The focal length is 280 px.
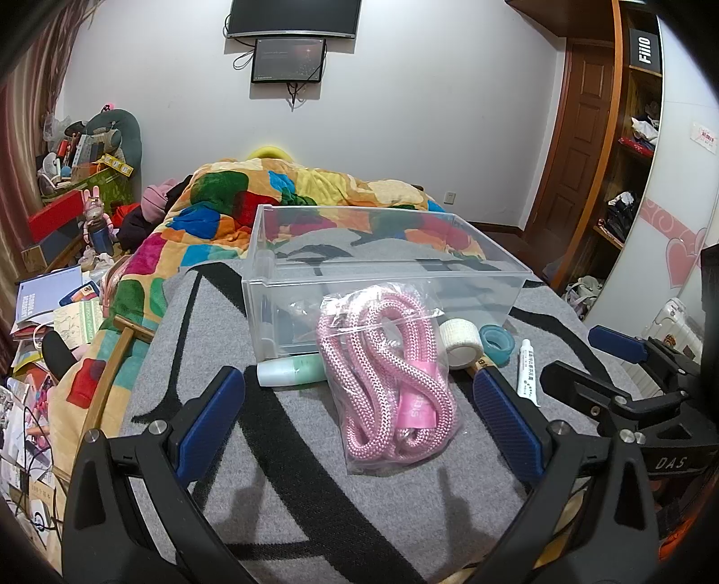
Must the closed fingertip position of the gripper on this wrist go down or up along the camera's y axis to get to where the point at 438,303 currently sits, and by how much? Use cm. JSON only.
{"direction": "up", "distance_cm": 2.4}

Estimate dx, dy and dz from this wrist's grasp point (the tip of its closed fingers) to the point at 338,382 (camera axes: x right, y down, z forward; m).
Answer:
(-0.012, 0.019, 0.025)

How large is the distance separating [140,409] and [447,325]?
24.5 centimetres

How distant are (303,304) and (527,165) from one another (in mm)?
2558

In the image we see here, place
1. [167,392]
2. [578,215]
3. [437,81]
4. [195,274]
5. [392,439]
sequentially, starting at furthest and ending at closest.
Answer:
[578,215] → [437,81] → [195,274] → [167,392] → [392,439]

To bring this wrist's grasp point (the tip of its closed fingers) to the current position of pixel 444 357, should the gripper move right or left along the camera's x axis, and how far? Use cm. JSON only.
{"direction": "right", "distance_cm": 5.7}

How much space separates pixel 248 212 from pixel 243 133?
109.3 cm

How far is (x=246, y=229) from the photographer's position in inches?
26.06

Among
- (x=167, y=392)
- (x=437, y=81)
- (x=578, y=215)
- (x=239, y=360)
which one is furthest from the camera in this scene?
(x=578, y=215)

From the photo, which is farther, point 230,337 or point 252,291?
point 230,337

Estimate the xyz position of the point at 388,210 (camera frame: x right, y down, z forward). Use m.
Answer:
(0.034, -0.099, 0.326)

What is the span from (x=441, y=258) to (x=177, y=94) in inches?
69.33

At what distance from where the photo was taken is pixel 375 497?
0.415ft

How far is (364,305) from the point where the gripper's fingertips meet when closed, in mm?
50

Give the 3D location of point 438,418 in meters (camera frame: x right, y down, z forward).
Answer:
(0.047, 0.077, 0.148)

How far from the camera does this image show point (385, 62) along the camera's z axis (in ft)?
4.112

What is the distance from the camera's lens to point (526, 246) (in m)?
2.135

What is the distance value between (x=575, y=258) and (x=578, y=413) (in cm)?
141.2

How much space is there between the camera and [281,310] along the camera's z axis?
0.606 ft

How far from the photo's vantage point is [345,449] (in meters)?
0.149

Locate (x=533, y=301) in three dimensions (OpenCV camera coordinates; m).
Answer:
(0.240, 0.014, 0.327)

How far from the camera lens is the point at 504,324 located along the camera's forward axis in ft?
0.914

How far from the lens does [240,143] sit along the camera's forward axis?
139.0 cm

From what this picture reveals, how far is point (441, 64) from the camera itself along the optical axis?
1.299 meters

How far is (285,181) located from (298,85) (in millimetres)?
1003

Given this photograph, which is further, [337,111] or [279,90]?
[337,111]

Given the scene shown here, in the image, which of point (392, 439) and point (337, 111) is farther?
point (337, 111)
